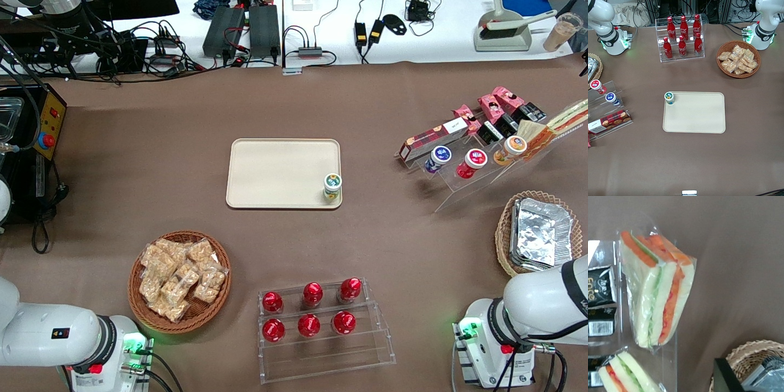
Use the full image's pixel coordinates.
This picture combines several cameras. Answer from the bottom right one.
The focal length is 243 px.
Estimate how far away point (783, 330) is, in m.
0.506
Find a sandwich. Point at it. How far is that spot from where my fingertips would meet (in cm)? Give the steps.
Where the fingertips would meet: at (645, 361), depth ≈ 15.5 cm
Sandwich: at (657, 291), depth ≈ 22.8 cm
Forward = object depth - fingertip depth = 22.8 - 15.5 = 7.3 cm
Right of the fingertips ≈ 0.6 cm
Down from the fingertips ≈ -4.0 cm
Straight-line distance = sqrt(forward^2 + right^2 + down^2) = sqrt(7.3^2 + 0.6^2 + (-4.0)^2) = 8.3 cm
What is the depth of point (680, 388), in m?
0.502
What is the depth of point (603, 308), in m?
0.355
